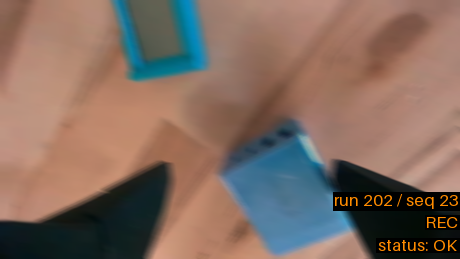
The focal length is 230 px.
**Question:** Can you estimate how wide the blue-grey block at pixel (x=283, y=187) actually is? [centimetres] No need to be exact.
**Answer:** 4

